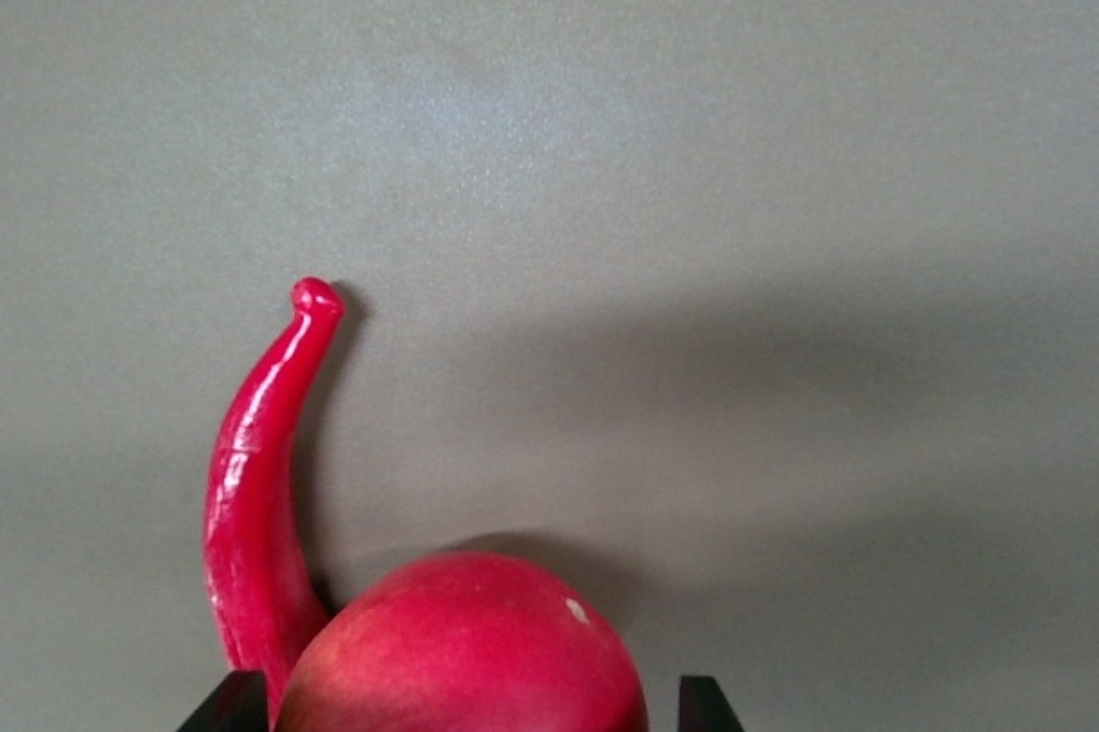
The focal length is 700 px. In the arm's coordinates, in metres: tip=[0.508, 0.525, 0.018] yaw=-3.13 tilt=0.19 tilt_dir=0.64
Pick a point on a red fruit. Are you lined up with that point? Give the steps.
Red fruit: at (461, 727)
Going straight down, the gripper lands at: (479, 691)
Offset right in the picture: about 0.006 m, ignoring height (the point only appears left of the landing spot because of the viewpoint)
Offset up in the picture: about 0.021 m, ignoring height (the point only appears below the landing spot because of the viewpoint)
Picture right, in the arm's axes = (cos(yaw), sin(yaw)) = (cos(-3.13), sin(-3.13)) = (-1.000, -0.012)
Picture up, in the arm's axes = (-sin(yaw), cos(yaw)) = (0.012, -1.000)
Move = offset right * picture right + offset up * picture up = 0.006 * (-1.000, -0.012) + 0.021 * (0.012, -1.000) = (-0.006, -0.021) m
Target = tip + move = (0.508, 0.525) + (-0.006, -0.021) = (0.502, 0.504) m
Distance to move = sqrt((-0.006)^2 + (-0.021)^2) = 0.022 m
Lined up (within 0.02 m)? 0.022 >= 0.02, so no
